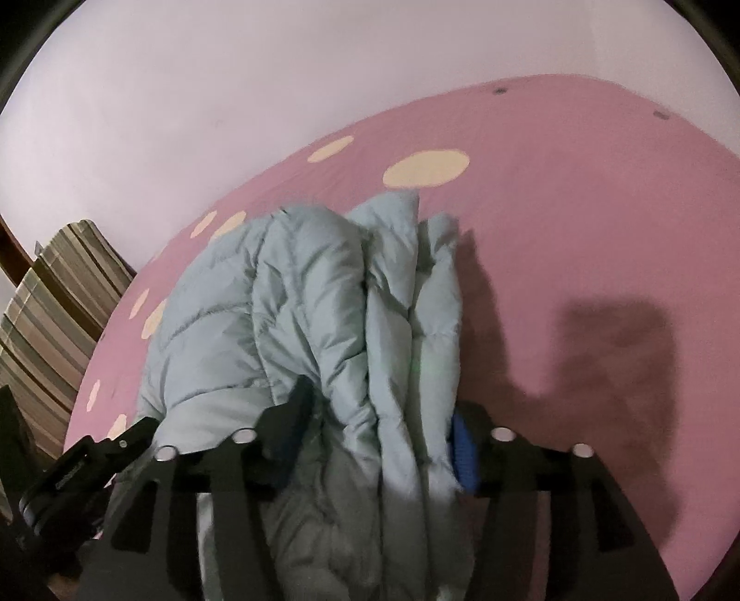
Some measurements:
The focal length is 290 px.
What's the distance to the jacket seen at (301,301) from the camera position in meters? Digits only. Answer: 0.128
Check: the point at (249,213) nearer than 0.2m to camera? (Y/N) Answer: N
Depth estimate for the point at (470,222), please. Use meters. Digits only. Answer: 0.232
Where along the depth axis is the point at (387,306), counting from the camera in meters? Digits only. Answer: 0.118
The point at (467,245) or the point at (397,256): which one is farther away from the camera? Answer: point at (467,245)
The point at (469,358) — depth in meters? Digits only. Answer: 0.158
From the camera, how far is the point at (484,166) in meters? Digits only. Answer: 0.276
